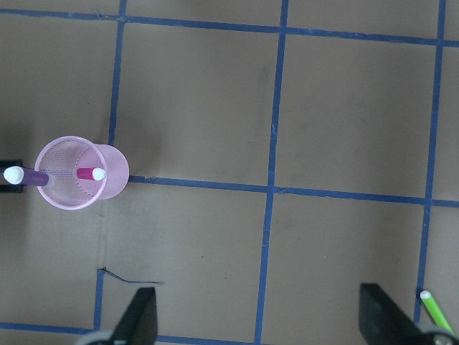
> Tell me the distance from the camera to the pink cup. Use metres. Number only.
0.449
> Is the pink cup leftward or rightward of the gripper?
left
> how about the pink cup, up or down from the tool axis in the gripper cam?
up
